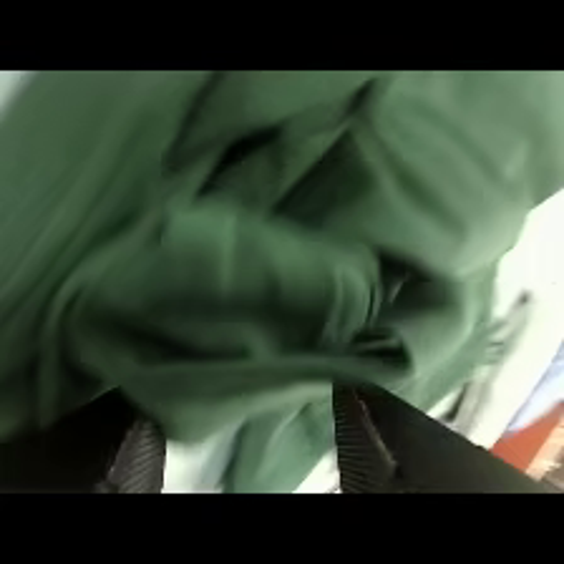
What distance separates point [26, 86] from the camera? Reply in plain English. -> The distance between the camera and point [26, 86] comes out to 0.138 m.
